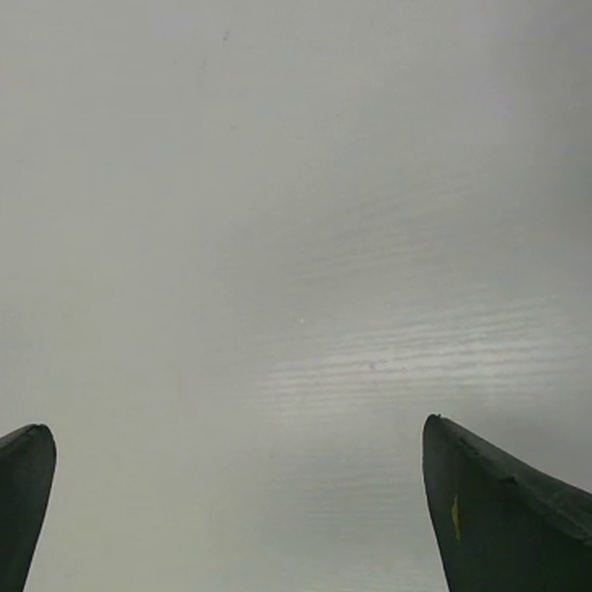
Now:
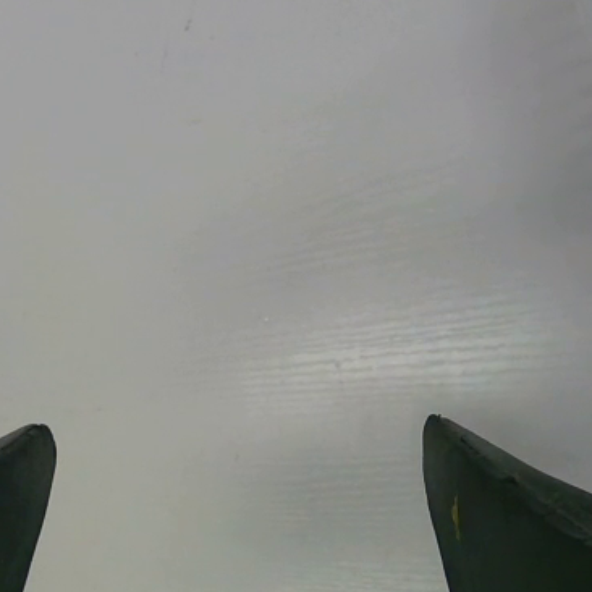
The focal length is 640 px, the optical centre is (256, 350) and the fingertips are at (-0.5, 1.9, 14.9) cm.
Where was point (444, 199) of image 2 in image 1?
[477, 205]
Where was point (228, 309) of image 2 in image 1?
[263, 312]
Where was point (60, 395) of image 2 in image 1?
[92, 396]
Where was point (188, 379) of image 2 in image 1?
[221, 380]
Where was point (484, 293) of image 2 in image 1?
[518, 297]
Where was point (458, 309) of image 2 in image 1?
[492, 312]
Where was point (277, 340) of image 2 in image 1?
[311, 342]
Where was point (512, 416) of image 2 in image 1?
[543, 418]
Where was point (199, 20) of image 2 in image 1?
[239, 28]
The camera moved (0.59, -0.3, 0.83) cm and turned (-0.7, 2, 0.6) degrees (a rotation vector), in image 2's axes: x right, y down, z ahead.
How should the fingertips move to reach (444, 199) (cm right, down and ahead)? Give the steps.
Match in image 1: (477, 205)
Lens distortion: small
With the camera's turn undone = (477, 205) rotated by (0.7, -2, -0.6) degrees = (451, 196)
Disparity in x = 451 - 444 = 7 px, too small to triangulate
Estimated depth ~ 24.7 cm
Right of the camera = (x - centre x) * depth / focal length = (444 - 256) * 24.7 / 640 = 7.3 cm
Down from the camera = (y - centre y) * depth / focal length = (199 - 350) * 24.7 / 640 = -5.8 cm
From the fingertips = (right, down, depth) - fingertips = (7.3, -5.8, 24.7) - (-0.5, 1.9, 14.9) = (7.8, -7.7, 9.8) cm
If I closed now, would that point be between the fingertips? no
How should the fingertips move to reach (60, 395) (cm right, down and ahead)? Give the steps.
Match in image 1: (92, 396)
Lens distortion: small
With the camera's turn undone = (92, 396) rotated by (0.7, -2, -0.6) degrees = (69, 390)
Disparity in x = 69 - 60 = 9 px, too small to triangulate
Estimated depth ~ 36.4 cm
Right of the camera = (x - centre x) * depth / focal length = (60 - 256) * 36.4 / 640 = -11.1 cm
Down from the camera = (y - centre y) * depth / focal length = (395 - 350) * 36.4 / 640 = 2.6 cm
From the fingertips = (right, down, depth) - fingertips = (-11.1, 2.6, 36.4) - (-0.5, 1.9, 14.9) = (-10.6, 0.7, 21.5) cm
If I closed now, would that point be between the fingertips? no
